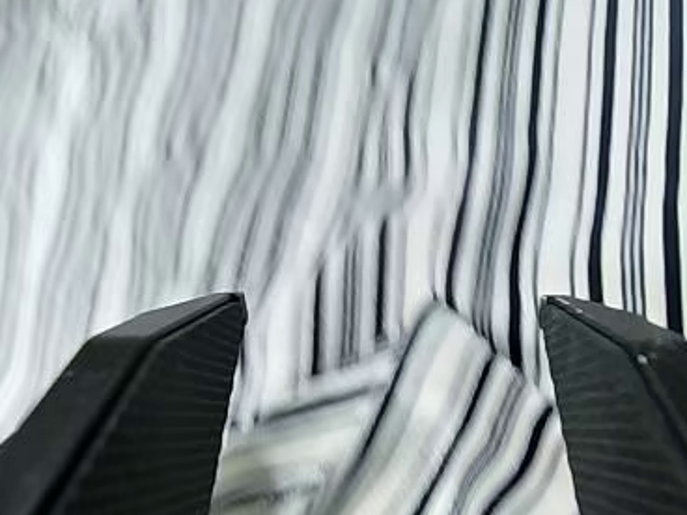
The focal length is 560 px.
The z-distance from the camera to the surface at <4, 13> is 0.287 m.
The surface at <86, 224> has a depth from the camera of 0.215 m.
From the look of it, the surface at <196, 288> is 0.186 m from the camera.
Along the camera's viewing axis, the surface at <448, 249> is 0.156 m out.
